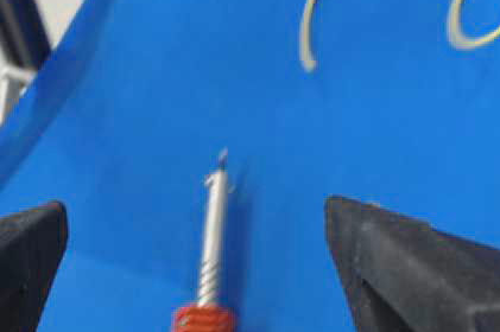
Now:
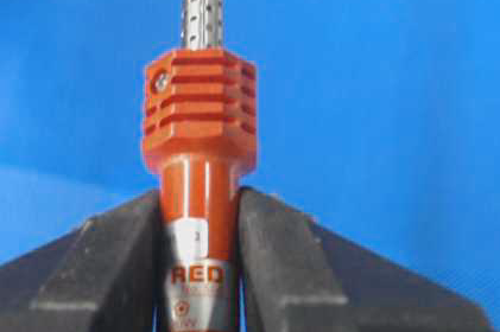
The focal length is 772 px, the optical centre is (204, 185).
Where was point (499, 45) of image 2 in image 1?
[460, 208]
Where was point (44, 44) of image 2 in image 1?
[115, 172]
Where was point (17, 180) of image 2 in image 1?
[81, 268]
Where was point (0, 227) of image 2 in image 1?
[63, 301]
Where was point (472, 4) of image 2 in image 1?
[441, 177]
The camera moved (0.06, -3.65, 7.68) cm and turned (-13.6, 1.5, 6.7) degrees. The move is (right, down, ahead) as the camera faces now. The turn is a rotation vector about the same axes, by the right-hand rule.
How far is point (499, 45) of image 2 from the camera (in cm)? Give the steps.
Same point in image 1: (460, 208)
Lens distortion: small
Corrected for the turn = (460, 208) rotated by (13.6, -1.5, -6.7) degrees = (434, -6)
Shift in x = 434 - 499 = -65 px
Pixels from centre = 434 - 204 = 230 px
Depth = (focal length * move right - pixels from centre * move ahead) / shift = (772 * 0.06 - 230 * 7.68) / (-65) = (46.32 - 1766.4) / (-65) = -1720.08 / (-65) = 26.5 cm
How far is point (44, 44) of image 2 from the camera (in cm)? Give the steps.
Same point in image 1: (115, 172)
Lens distortion: small
Corrected for the turn = (115, 172) rotated by (13.6, -1.5, -6.7) degrees = (79, -3)
Shift in y = -3 - 44 = -47 px
Pixels from centre = -3 - 185 = -188 px
Depth = (focal length * move down - pixels from centre * move ahead) / shift = (772 * (-3.65) - (-188) * 7.68) / (-47) = (-2817.8 - (-1443.84)) / (-47) = -1373.96 / (-47) = 29.2 cm
